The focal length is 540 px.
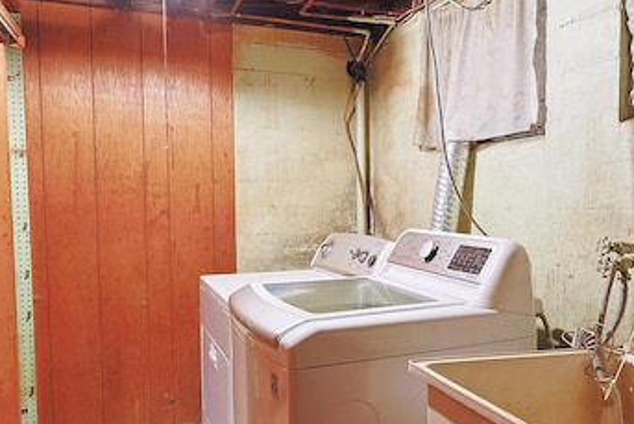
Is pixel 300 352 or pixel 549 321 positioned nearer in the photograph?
pixel 300 352

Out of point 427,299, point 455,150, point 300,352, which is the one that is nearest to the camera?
point 300,352

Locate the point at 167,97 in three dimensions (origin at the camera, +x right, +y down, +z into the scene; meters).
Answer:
(-0.75, -0.59, 2.97)

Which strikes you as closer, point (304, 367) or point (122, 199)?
point (304, 367)

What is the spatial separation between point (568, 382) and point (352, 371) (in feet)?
1.69

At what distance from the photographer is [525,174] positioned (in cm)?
187

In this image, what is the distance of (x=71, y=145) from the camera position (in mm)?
2867

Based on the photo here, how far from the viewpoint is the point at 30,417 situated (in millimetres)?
2830

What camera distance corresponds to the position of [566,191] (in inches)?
65.5

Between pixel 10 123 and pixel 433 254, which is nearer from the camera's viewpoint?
pixel 433 254

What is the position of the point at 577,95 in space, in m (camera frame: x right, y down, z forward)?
(0.81, -0.36, 1.60)

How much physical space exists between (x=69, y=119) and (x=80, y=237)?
582mm

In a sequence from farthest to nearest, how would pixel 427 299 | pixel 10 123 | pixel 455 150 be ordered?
pixel 10 123
pixel 455 150
pixel 427 299

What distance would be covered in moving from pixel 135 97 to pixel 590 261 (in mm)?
2331

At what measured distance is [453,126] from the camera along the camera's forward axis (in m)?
2.19

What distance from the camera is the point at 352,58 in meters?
3.23

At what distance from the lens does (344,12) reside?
9.76 feet

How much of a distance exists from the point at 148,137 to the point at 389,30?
1.38m

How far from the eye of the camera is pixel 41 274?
112 inches

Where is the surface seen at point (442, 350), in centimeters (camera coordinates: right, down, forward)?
(33, 36, 135)

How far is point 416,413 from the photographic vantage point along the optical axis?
1.32 m

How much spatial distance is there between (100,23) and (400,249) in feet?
6.44

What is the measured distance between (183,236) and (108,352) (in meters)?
0.70
